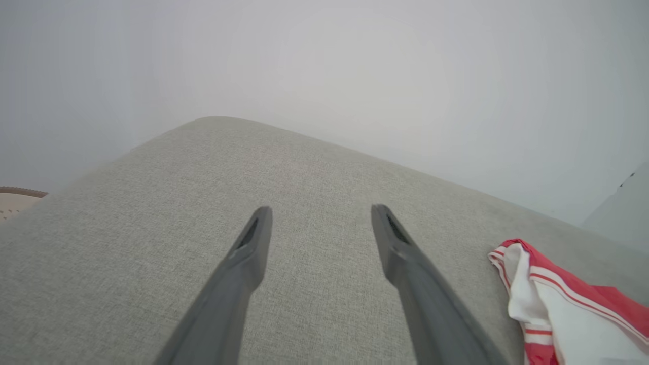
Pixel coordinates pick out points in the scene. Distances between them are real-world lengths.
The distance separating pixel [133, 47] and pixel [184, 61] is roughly 0.143 metres.
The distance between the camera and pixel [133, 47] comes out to 0.618 metres.
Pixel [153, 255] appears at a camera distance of 0.201 metres.
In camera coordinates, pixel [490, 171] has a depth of 0.652 metres.
